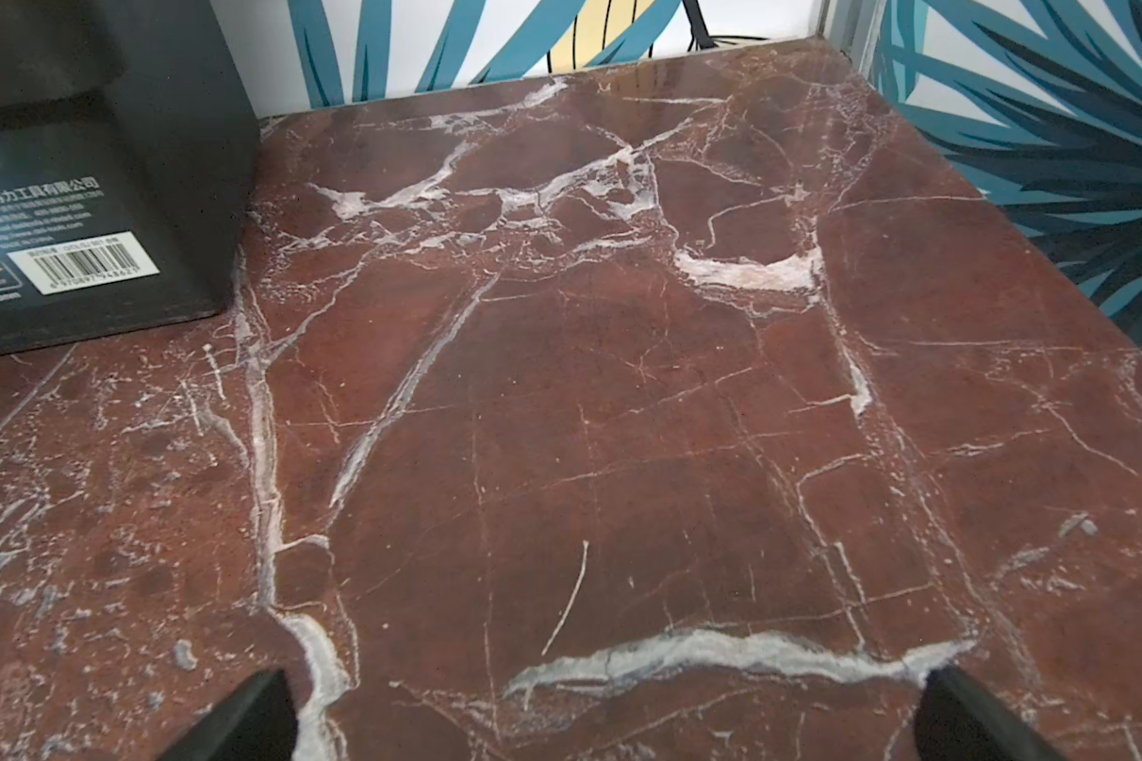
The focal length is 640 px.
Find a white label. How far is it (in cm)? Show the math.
Location: (110, 258)
Edge pixels: (24, 274), (145, 252)
Size in pixels = √((145 − 24)² + (274 − 252)²) = 123 px
True size ≈ 4.3 cm
Distance = focal length × true size / size in pixels = 640 × 4.3 / 123 = 22.4 cm
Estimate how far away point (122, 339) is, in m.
0.265
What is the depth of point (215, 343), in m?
0.263
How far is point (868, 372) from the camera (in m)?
0.244
